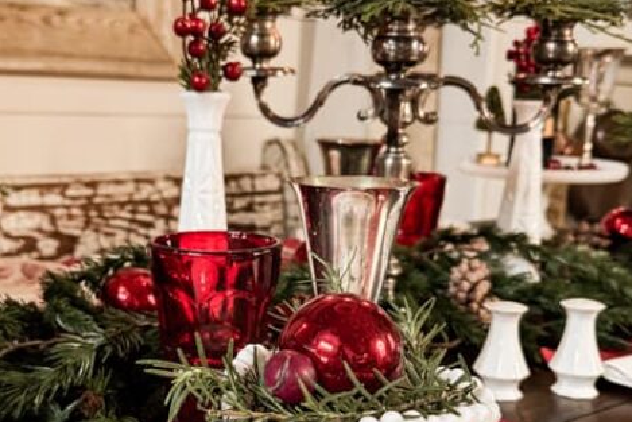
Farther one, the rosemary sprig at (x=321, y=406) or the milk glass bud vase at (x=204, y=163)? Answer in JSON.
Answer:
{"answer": "milk glass bud vase"}
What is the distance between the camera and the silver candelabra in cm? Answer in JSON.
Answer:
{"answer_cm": 82.8}
